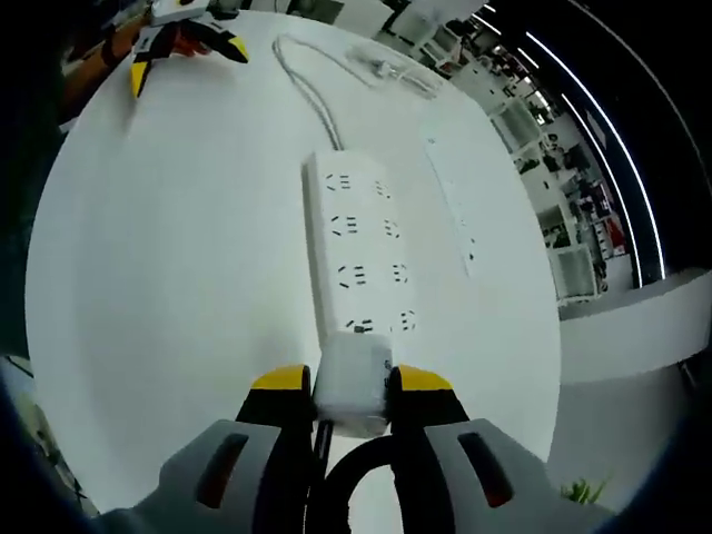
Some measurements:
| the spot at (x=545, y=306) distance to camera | 0.53m. |
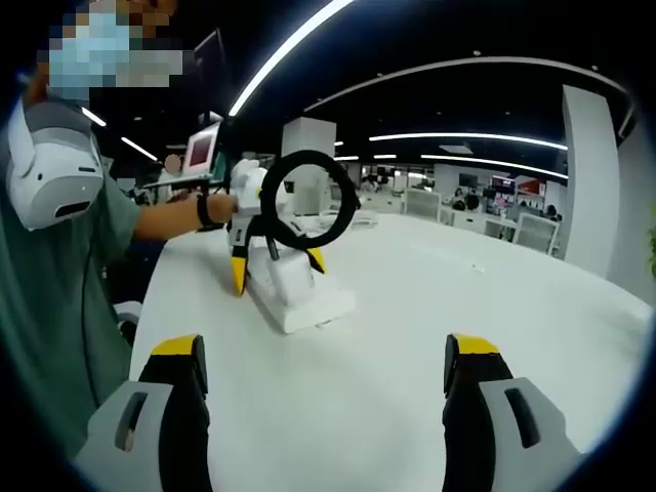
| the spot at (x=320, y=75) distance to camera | 2.72m. |
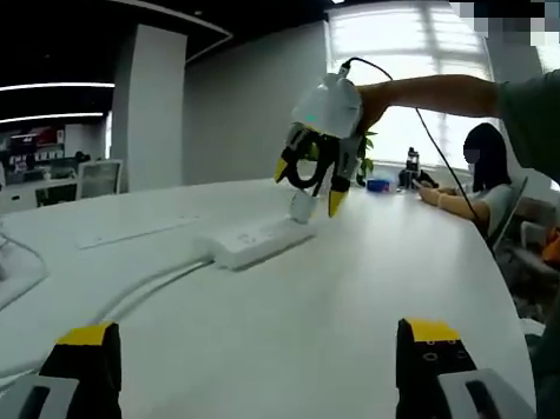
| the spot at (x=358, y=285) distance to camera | 0.27m. |
